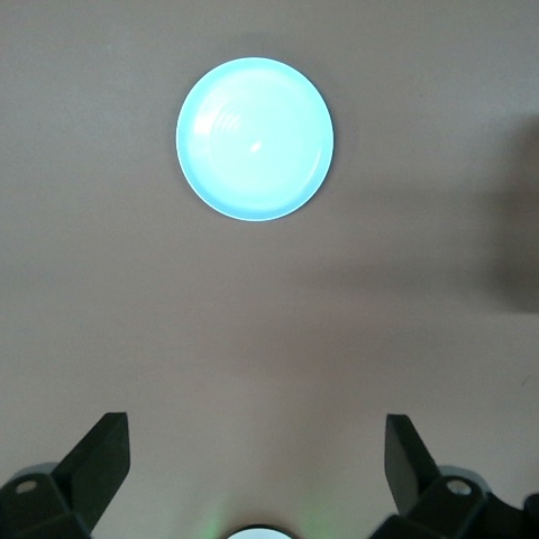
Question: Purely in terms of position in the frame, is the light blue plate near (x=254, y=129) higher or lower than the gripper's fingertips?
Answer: higher

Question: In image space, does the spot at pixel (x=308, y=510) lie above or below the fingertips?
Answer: below

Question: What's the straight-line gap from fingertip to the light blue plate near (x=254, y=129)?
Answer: 42.6 cm

